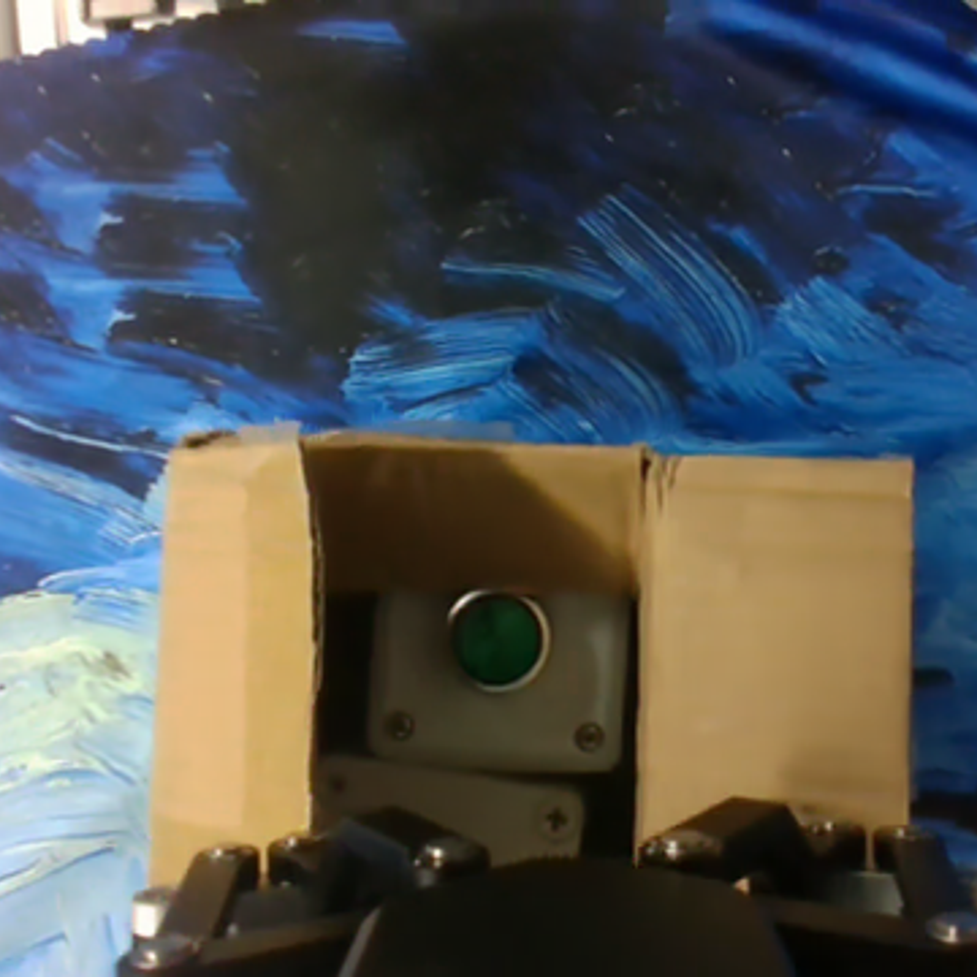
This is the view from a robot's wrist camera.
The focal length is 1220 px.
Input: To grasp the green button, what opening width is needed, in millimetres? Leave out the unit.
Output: 24
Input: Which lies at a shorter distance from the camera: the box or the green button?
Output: box
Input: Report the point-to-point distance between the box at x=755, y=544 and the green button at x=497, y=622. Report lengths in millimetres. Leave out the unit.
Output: 92
